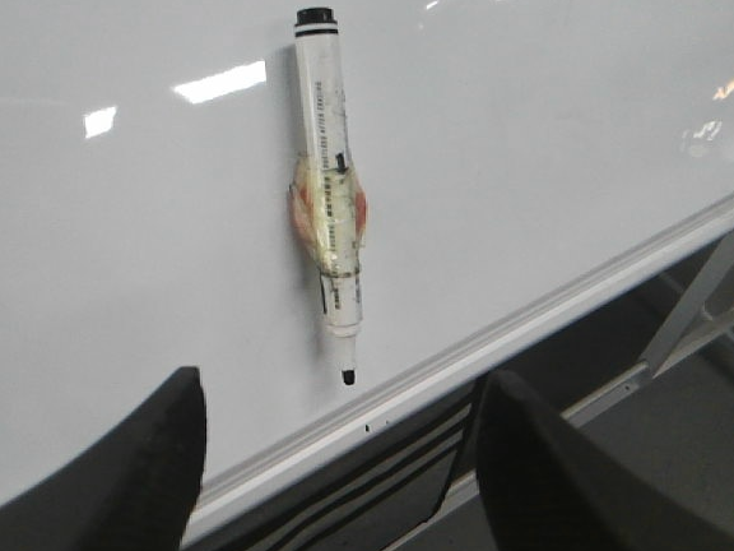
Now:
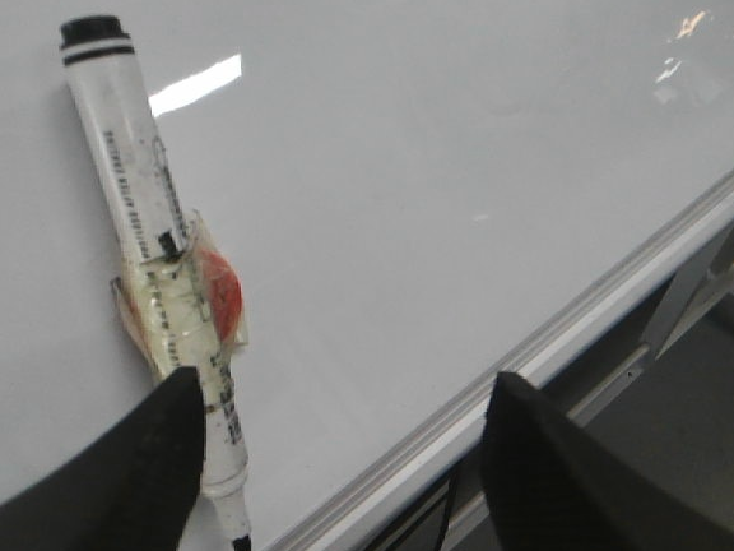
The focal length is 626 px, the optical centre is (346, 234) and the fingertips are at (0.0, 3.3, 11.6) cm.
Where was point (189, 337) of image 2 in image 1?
[343, 224]
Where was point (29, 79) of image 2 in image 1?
[263, 41]
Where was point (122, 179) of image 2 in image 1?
[321, 114]
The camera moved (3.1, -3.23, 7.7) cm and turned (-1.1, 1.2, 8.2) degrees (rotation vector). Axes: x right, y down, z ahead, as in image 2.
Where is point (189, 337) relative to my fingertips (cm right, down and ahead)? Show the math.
Match in image 1: (343, 224)
Lens distortion: small
Corrected for the turn = (343, 224) rotated by (1.1, -1.2, -8.2) degrees = (328, 213)
Disparity in x = 328 - 189 = 139 px
Pixels from centre = 328 - 346 = -18 px
Depth = (focal length × move right - pixels from centre × move ahead) / disparity = (626 × 3.1 - (-18) × 7.7) / 139 = (1940.6 - (-138.6)) / 139 = 2079.2 / 139 = 15.0 cm
Right of the camera = (x - centre x) × depth / focal length = (189 - 346) × 15.0 / 626 = -3.8 cm
Down from the camera = (y - centre y) × depth / focal length = (337 - 234) × 15.0 / 626 = 2.5 cm
Offset = (right, down, depth) - fingertips = (-3.8, 2.5, 15.0) - (0.0, 3.3, 11.6) = (-3.8, -0.8, 3.4) cm
Between the fingers? no
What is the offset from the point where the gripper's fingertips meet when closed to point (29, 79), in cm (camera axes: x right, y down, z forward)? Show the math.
Match in image 1: (263, 41)
Lens distortion: small
Corrected for the turn = (263, 41) rotated by (1.1, -1.2, -8.2) degrees = (221, 42)
Disparity in x = 221 - 29 = 192 px
Pixels from centre = 221 - 346 = -125 px
Depth = (focal length × move right - pixels from centre × move ahead) / disparity = (626 × 3.1 - (-125) × 7.7) / 192 = (1940.6 - (-962.5)) / 192 = 2903.1 / 192 = 15.1 cm
Right of the camera ≈ -7.5 cm
Down from the camera ≈ -3.7 cm
Offset = (right, down, depth) - fingertips = (-7.5, -3.7, 15.1) - (0.0, 3.3, 11.6) = (-7.5, -7.0, 3.5) cm
Between the fingers? no
